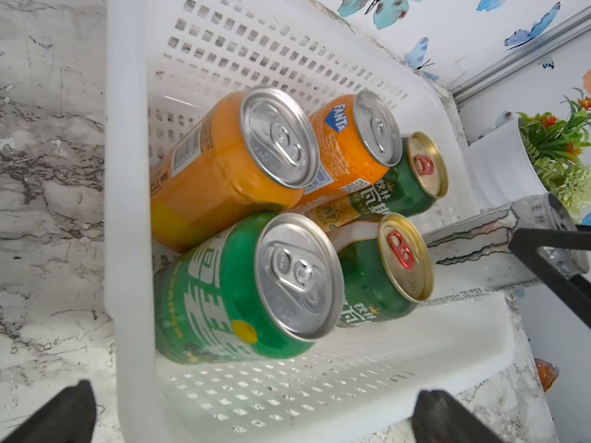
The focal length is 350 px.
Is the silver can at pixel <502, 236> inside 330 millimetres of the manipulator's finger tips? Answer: yes
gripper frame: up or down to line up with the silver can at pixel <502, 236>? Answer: down
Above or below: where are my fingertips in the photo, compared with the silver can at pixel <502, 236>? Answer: below
